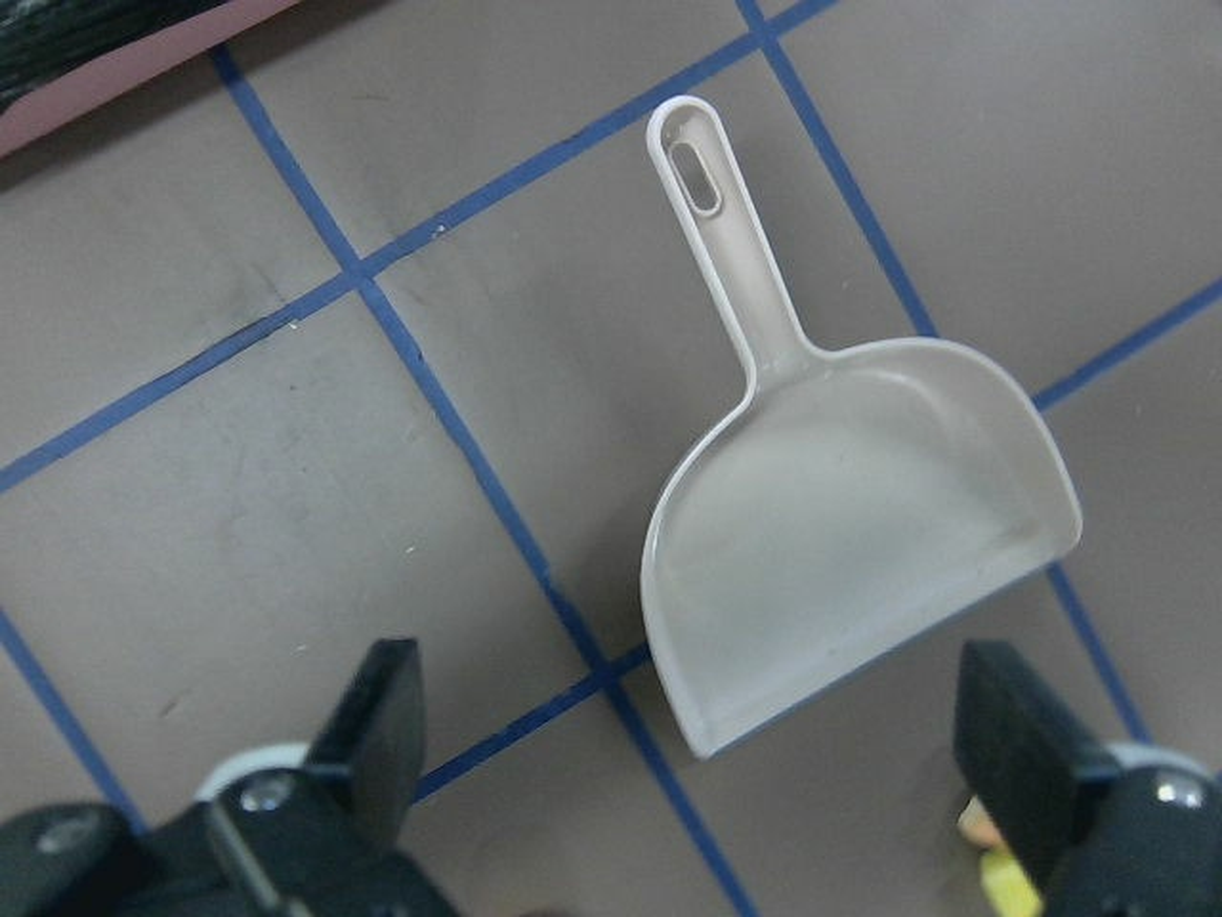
1. What's your best estimate of how long the dustpan handle at (690, 144) is? In inches, please. Round it.
6 in end to end.
2. Is the dustpan handle at (690, 144) more than 2.3 in in width? Return a boolean.
false
